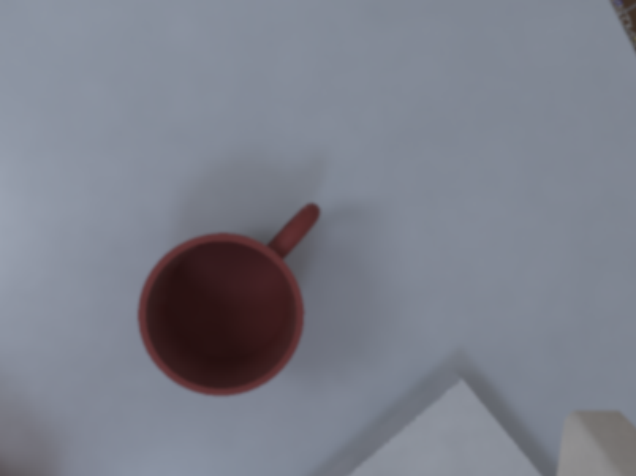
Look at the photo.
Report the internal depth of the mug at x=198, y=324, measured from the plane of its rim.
6.7 centimetres.
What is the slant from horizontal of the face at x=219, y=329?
0 degrees.
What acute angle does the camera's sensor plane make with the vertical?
84 degrees.
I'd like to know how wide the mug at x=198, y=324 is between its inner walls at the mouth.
7.6 centimetres.
